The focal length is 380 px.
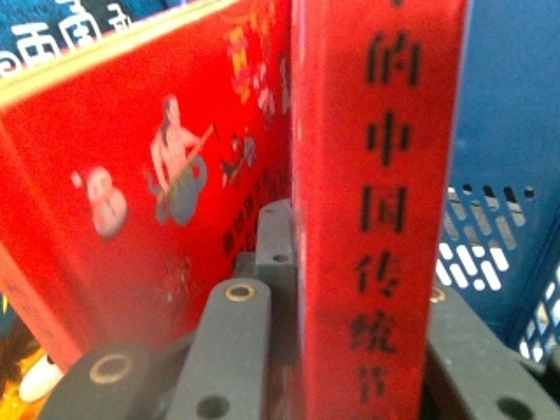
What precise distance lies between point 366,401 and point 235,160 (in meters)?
0.101

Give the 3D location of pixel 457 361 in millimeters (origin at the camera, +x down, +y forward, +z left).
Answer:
(21, 54, -25)

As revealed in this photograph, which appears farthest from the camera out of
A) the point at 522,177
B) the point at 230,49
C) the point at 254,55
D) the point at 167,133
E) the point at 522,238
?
the point at 522,238

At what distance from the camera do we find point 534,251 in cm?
23.6

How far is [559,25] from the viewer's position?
171 mm

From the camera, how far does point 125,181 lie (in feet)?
0.269

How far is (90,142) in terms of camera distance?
7.1 centimetres

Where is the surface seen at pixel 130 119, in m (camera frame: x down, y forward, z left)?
(-0.019, 0.081, 0.032)

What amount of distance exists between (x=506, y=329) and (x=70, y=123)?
1.026ft

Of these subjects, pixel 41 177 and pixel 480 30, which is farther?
pixel 480 30

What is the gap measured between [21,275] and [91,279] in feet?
0.045

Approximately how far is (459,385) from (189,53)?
97 mm

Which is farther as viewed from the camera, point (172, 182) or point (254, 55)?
point (254, 55)

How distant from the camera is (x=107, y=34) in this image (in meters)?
0.177

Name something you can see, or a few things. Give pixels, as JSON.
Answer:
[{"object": "red book", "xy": [380, 217]}]

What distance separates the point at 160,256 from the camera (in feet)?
0.323

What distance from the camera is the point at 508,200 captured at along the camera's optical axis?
22.3 centimetres

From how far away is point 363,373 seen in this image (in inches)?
1.93
